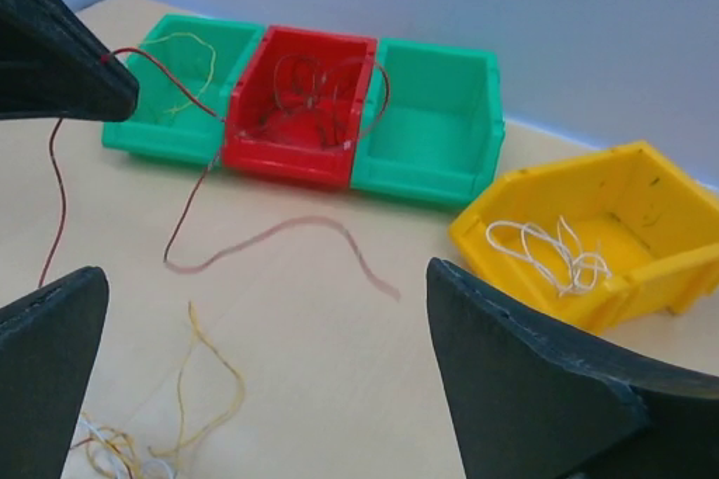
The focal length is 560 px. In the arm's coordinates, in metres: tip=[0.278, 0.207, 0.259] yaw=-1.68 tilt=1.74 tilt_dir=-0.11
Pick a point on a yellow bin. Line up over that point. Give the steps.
Yellow bin: pixel (660, 229)
Going straight down, the gripper lands: below the picture
Error right in the picture ≈ 0.317 m
Error up in the picture ≈ 0.229 m
Picture right, in the arm's axes = (cos(yaw), sin(yaw)) = (cos(-1.68), sin(-1.68)) = (-0.109, -0.994)
Picture up, in the arm's axes = (-sin(yaw), cos(yaw)) = (0.994, -0.109)
Move = error right × picture right + error up × picture up = 0.317 × (-0.109, -0.994) + 0.229 × (0.994, -0.109) = (0.193, -0.340) m
Target = tip + move = (0.278, 0.207) + (0.193, -0.340) = (0.471, -0.133) m
Length of the move = √(0.193² + (-0.340)²) = 0.391 m
Lined up before the move (within 0.02 m)? 0.391 ≥ 0.02, so no
